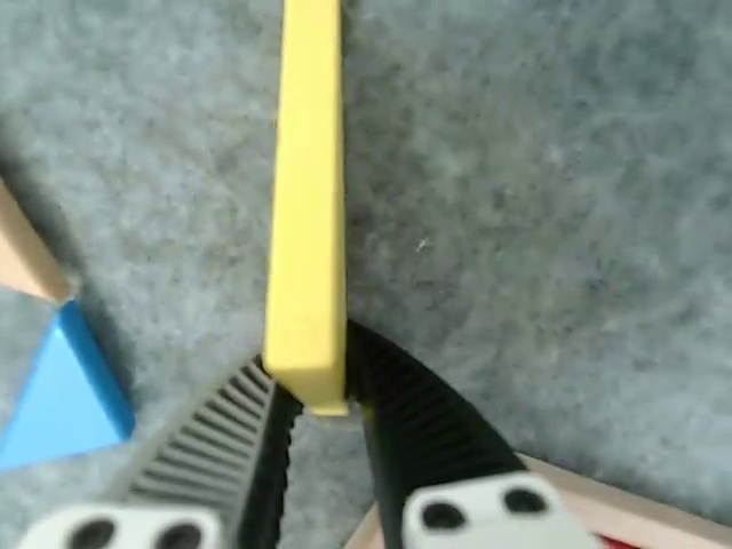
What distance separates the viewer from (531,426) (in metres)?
0.15

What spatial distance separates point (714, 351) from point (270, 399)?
0.12 m

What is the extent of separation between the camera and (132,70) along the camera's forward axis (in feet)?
0.40

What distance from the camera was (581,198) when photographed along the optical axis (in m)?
0.13

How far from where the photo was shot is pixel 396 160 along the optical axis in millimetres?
127

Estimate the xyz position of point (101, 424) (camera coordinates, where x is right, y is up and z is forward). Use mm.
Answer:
(-69, -41, 141)

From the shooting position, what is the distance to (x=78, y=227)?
0.447ft

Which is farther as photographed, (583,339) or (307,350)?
(583,339)

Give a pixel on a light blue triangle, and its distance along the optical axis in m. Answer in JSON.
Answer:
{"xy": [63, 389], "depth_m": 0.138}

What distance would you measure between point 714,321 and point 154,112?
5.99 inches

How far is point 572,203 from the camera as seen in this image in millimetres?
128

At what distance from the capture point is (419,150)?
0.415 ft

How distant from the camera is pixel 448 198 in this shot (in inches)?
5.13

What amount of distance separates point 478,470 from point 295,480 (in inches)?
3.12

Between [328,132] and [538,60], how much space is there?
0.06 metres

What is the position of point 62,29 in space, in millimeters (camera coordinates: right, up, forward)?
(-67, 55, 119)

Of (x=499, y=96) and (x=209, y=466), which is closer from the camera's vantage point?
(x=209, y=466)
